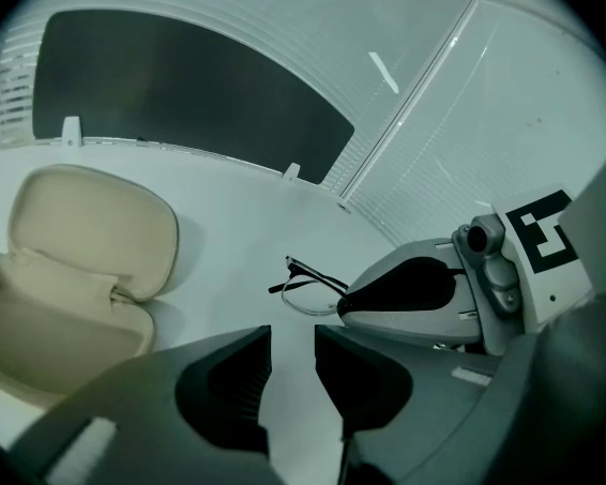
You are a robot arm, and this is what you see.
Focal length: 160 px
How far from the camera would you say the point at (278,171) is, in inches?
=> 18.3 in
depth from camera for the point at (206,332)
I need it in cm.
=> 9.7 cm
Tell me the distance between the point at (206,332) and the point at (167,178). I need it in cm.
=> 23.5 cm
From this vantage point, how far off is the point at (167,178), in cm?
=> 19.2 cm
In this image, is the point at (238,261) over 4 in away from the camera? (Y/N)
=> Y
